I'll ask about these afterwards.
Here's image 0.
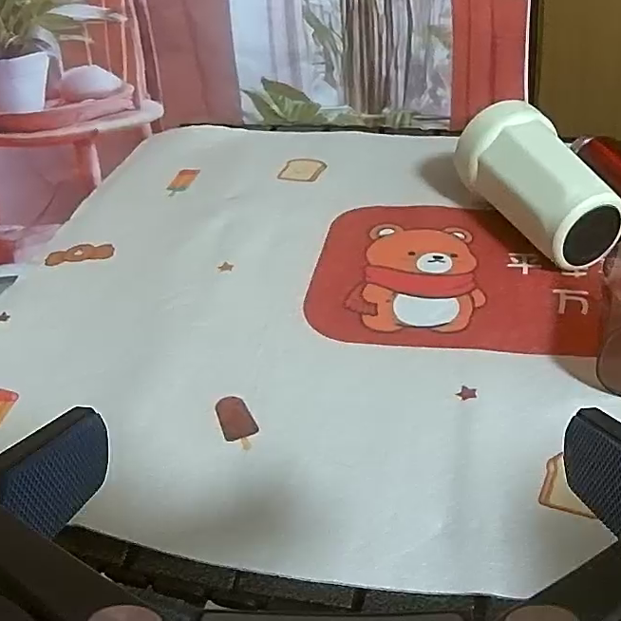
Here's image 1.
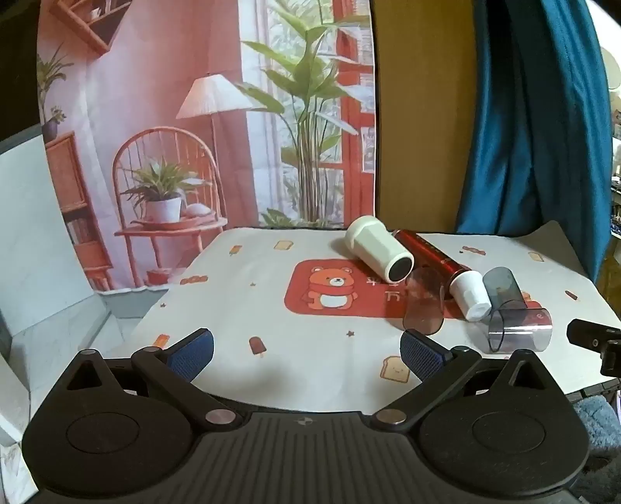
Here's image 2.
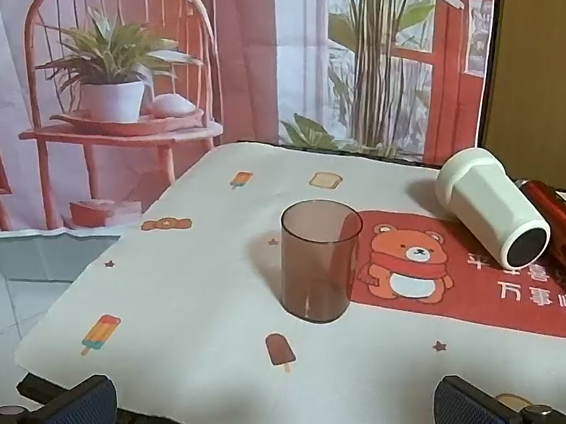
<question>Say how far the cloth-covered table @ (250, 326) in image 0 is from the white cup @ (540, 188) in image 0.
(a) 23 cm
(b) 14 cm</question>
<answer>a</answer>
